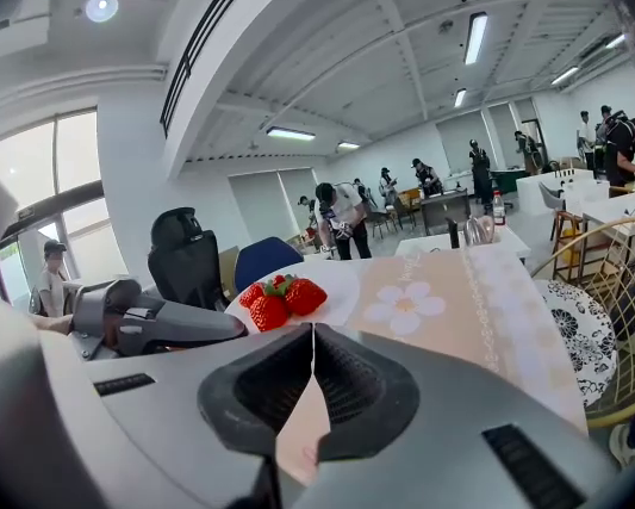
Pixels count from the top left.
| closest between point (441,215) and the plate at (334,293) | The plate at (334,293) |
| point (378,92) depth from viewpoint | 246 cm |
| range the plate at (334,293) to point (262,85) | 268 cm |
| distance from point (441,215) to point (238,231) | 391 cm |
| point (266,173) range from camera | 413 cm |
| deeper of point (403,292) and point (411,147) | Point (411,147) |
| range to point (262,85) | 162 cm |
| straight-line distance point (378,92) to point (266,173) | 310 cm |
